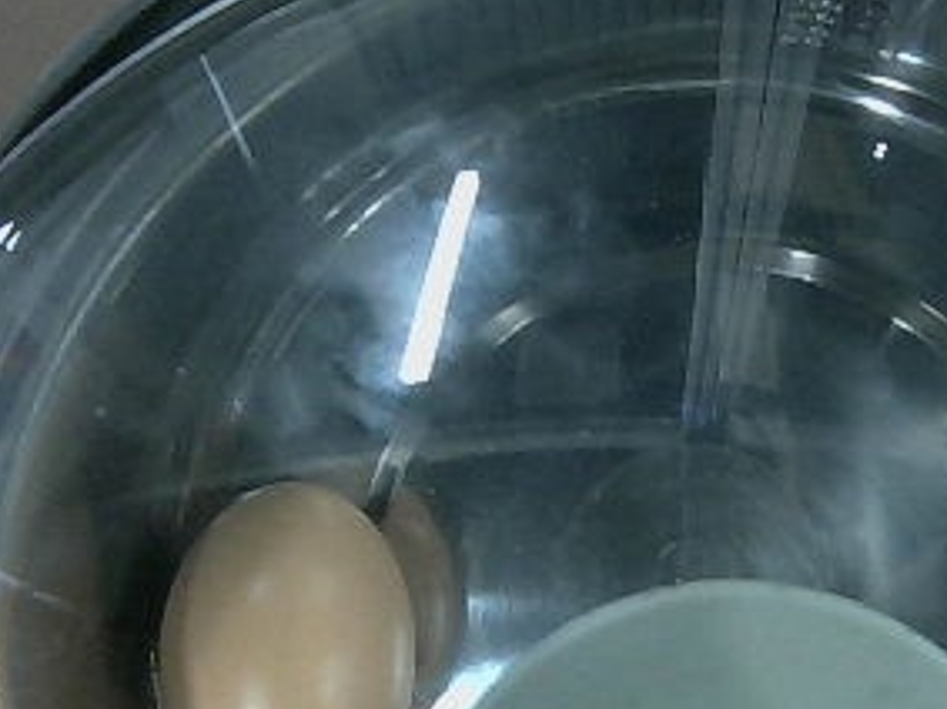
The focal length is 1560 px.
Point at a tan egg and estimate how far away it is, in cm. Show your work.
Pixel: (292, 613)
Edge pixels: (162, 658), (413, 658)
Size in the image = 413 - 162 = 251 px
True size ≈ 4.0 cm
Depth = focal length · true size / size in the image = 1560 · 4.0 / 251 = 24.9 cm
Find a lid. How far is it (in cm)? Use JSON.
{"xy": [714, 61], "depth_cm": 24.3}
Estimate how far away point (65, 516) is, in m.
0.22
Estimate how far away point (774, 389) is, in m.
0.29
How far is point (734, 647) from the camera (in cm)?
15.2
